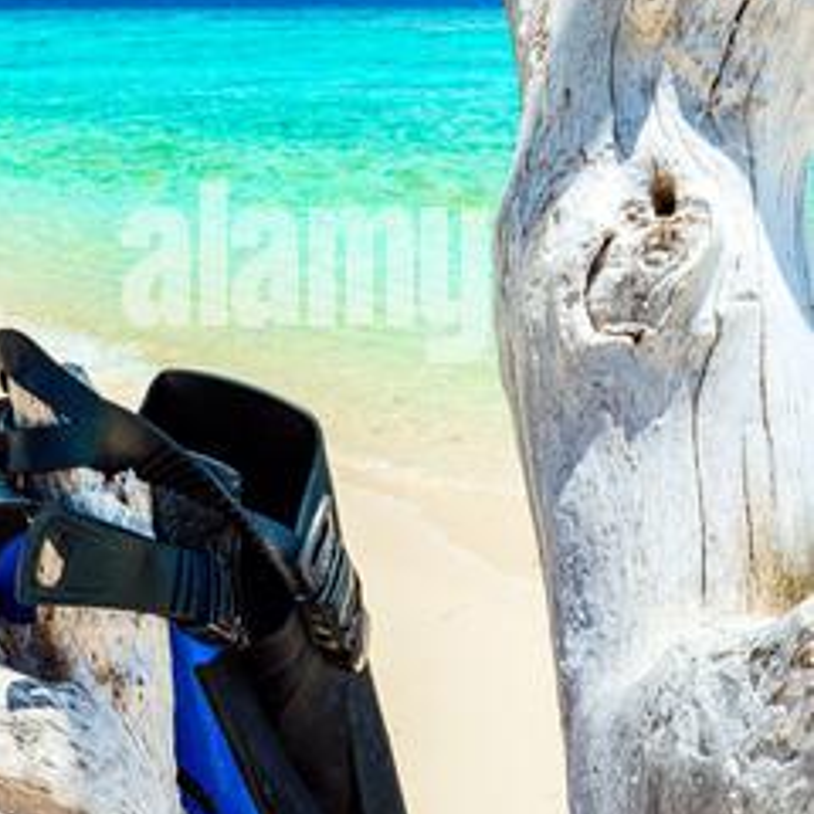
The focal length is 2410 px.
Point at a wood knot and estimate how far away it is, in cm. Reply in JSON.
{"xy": [652, 262], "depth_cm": 127.4}
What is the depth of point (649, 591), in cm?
119.1
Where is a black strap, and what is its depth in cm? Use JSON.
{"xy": [181, 476], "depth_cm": 118.0}
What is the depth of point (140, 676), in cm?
118.4
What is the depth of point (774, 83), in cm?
134.7
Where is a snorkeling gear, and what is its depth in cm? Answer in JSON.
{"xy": [228, 666], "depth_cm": 122.0}
